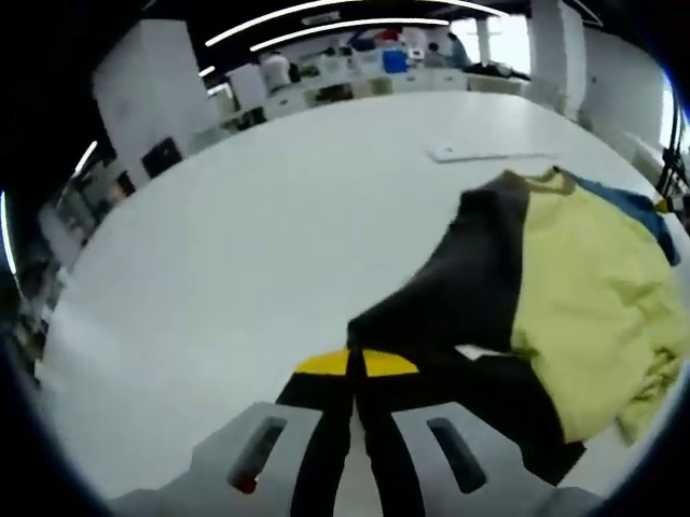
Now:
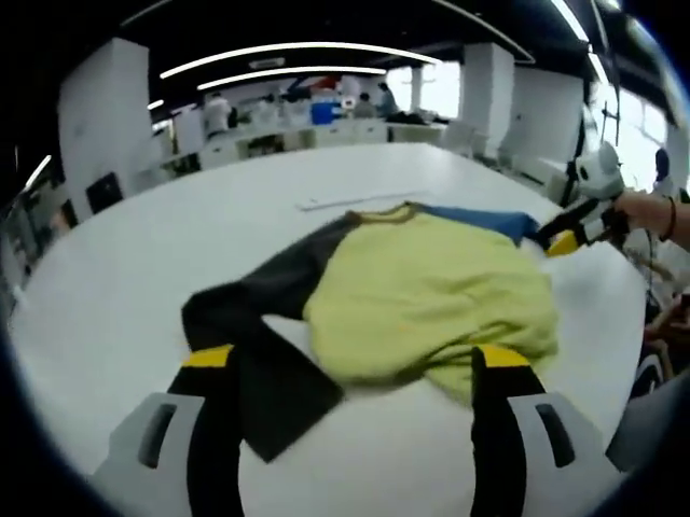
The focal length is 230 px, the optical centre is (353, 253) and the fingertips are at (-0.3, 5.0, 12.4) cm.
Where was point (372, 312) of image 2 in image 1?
[583, 334]
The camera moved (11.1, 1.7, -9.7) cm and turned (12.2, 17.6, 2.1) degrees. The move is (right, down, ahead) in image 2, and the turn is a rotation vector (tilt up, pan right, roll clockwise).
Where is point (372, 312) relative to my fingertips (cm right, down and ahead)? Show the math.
In image 1: (583, 334)
Lens distortion: too large to triangulate
Depth by eye ≈ 21.6 cm
Right of the camera ≈ 1.8 cm
Down from the camera ≈ 5.8 cm
From the fingertips = (right, down, depth) - fingertips = (1.8, 5.8, 21.6) - (-0.3, 5.0, 12.4) = (2.1, 0.8, 9.2) cm
Between the fingers? no
